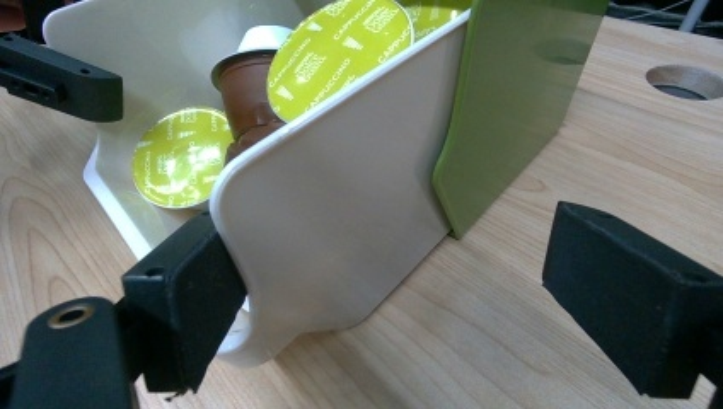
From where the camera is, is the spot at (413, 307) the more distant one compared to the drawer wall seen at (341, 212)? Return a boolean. True
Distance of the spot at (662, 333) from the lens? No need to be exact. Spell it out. Six centimetres.
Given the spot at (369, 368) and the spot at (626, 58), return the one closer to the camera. The spot at (369, 368).
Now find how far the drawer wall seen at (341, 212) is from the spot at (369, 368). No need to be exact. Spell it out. Nine centimetres.
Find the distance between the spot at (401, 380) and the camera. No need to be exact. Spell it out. Fifteen centimetres.
